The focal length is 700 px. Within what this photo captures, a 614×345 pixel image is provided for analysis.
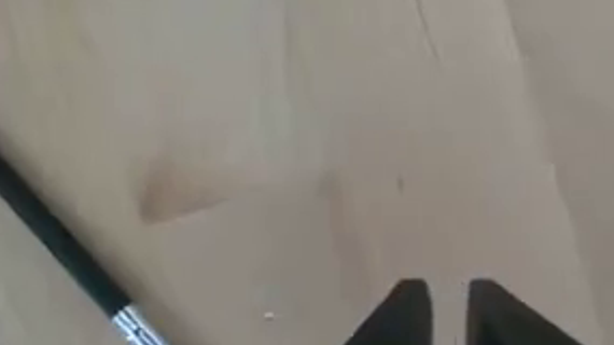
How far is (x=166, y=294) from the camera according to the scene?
155 mm

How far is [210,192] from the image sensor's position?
153mm

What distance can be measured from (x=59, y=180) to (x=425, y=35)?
85 millimetres

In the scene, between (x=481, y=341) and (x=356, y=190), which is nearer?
(x=481, y=341)

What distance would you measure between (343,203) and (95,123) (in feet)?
0.187

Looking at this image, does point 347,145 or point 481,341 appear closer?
point 481,341

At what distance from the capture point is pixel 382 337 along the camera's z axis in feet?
0.269

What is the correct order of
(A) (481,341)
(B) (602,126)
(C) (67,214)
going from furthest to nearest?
(C) (67,214) → (B) (602,126) → (A) (481,341)

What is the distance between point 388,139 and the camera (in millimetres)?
145

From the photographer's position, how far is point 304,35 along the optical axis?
0.150 m

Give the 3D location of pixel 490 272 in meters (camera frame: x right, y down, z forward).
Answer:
(0.038, 0.021, 0.140)

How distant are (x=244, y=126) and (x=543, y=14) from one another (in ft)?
0.216

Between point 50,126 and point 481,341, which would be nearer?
point 481,341

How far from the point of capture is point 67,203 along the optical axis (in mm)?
160

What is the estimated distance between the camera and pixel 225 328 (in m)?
0.152

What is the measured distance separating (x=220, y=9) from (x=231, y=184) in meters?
0.037

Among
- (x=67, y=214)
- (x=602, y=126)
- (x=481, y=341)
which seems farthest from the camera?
(x=67, y=214)

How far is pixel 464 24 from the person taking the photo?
14.3 centimetres

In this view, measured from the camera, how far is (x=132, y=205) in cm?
15.7

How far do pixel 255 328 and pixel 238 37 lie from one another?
6.2 centimetres

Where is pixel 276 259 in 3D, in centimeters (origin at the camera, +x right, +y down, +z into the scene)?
(-0.6, 1.9, 15.0)

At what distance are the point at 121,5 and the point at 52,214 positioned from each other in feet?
0.157

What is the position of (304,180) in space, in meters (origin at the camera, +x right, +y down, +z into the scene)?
(0.000, 0.002, 0.149)
